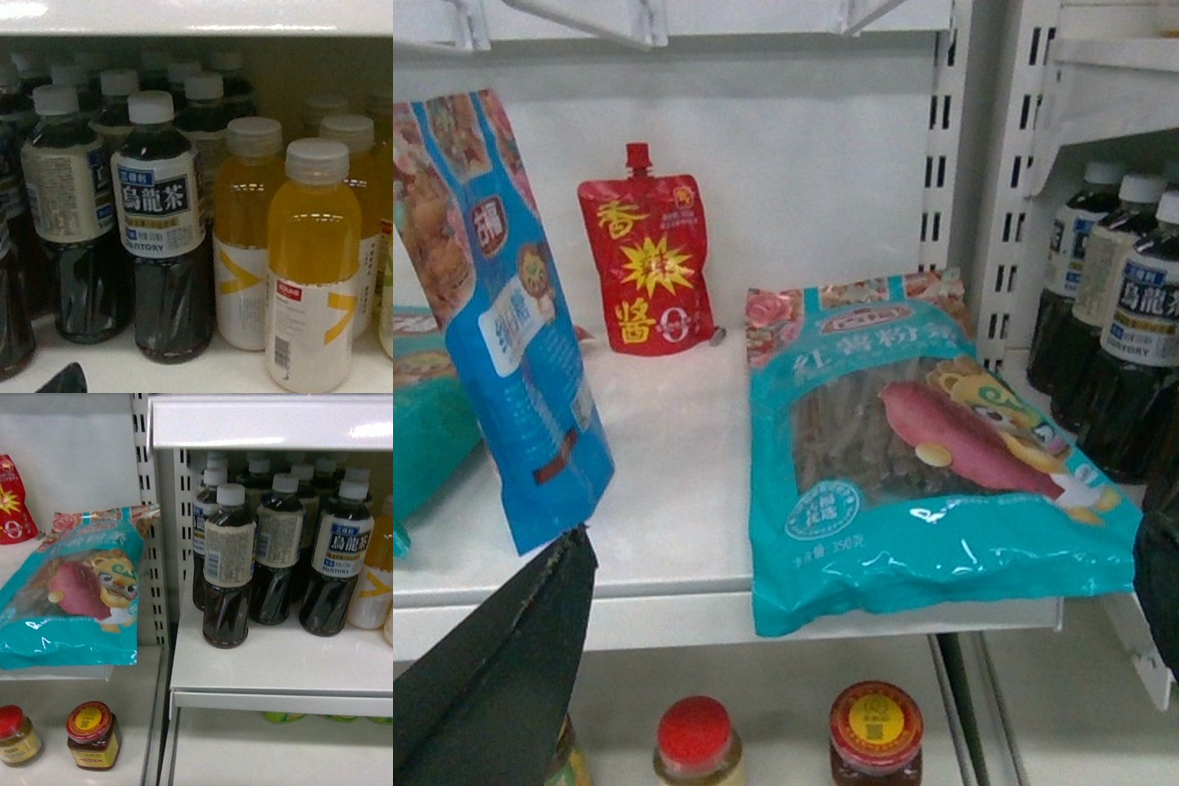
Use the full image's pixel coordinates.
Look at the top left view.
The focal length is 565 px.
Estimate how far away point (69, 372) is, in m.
0.095
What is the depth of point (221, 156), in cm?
43.4
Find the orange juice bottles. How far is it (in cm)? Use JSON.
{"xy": [313, 268], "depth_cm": 36.6}
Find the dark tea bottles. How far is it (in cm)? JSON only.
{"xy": [162, 245], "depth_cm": 39.7}
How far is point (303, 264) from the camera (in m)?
0.366
